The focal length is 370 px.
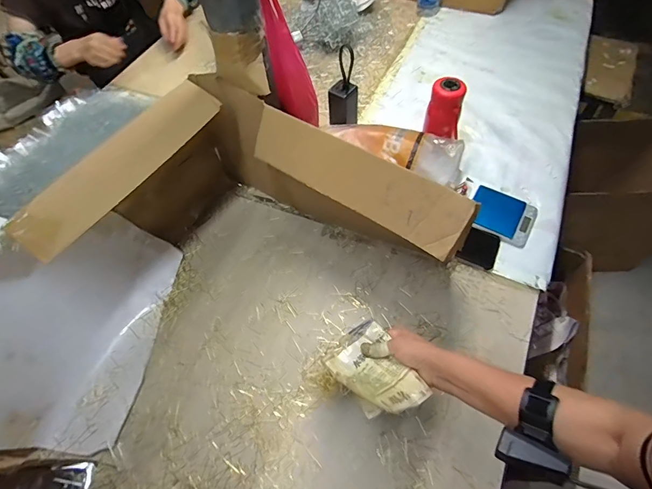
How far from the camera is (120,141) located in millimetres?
587

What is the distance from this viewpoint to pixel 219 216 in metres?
0.825

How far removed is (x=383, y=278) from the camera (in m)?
0.719

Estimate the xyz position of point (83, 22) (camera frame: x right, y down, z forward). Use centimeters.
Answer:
(-75.2, -69.0, 116.0)

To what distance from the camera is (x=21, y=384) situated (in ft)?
1.862

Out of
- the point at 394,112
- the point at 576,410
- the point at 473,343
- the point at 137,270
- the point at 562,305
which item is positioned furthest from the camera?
the point at 562,305

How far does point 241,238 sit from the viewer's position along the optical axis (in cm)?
79.1

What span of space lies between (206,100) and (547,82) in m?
0.939

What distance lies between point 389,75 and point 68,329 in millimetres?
974

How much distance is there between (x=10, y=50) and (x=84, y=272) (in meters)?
0.845

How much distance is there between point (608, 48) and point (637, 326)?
1061mm

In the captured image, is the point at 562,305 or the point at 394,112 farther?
the point at 562,305

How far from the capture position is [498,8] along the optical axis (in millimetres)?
1164

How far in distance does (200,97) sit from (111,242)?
31.0 cm

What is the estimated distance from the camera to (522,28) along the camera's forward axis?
45.19 inches

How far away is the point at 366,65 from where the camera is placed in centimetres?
109.0

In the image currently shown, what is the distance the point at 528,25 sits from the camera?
3.794 ft

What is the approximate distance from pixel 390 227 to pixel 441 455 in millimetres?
351

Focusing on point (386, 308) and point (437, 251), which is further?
point (386, 308)

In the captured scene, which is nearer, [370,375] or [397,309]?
[370,375]

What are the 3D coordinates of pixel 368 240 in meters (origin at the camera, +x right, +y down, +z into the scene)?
(0.087, -0.008, 0.766)

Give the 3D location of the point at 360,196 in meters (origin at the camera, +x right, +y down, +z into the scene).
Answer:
(0.052, -0.071, 0.558)

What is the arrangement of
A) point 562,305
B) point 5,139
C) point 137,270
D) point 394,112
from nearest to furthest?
point 137,270, point 394,112, point 562,305, point 5,139
